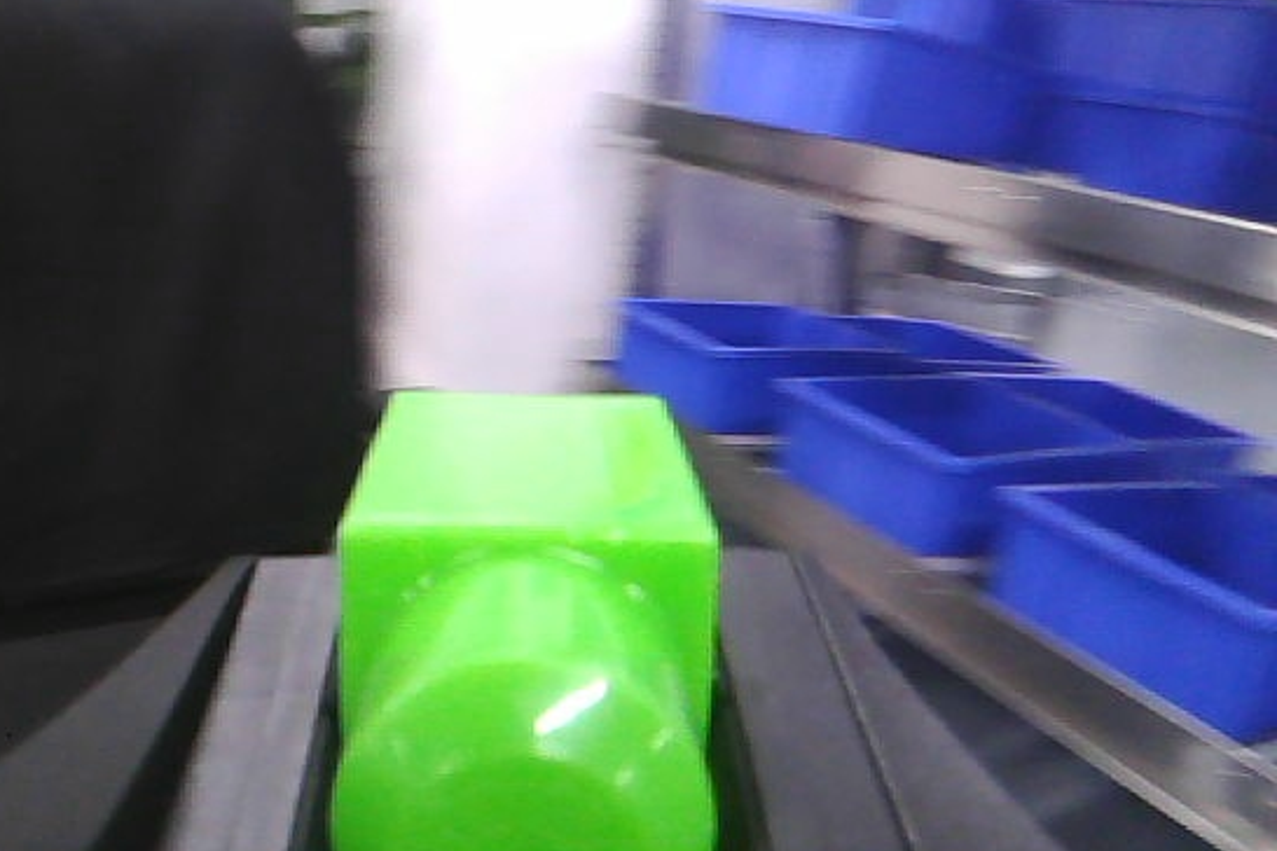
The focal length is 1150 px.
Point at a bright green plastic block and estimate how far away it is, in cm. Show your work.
Pixel: (529, 520)
Edges: (339, 651), (718, 655)
Span in pixels = √((718 − 339)² + (655 − 651)²) = 379 px
True span ≈ 3.0 cm
Depth = focal length × true span / span in pixels = 1150 × 3.0 / 379 = 9.1 cm
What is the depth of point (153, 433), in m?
1.306
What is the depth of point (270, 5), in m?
1.165
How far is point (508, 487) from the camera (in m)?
0.095
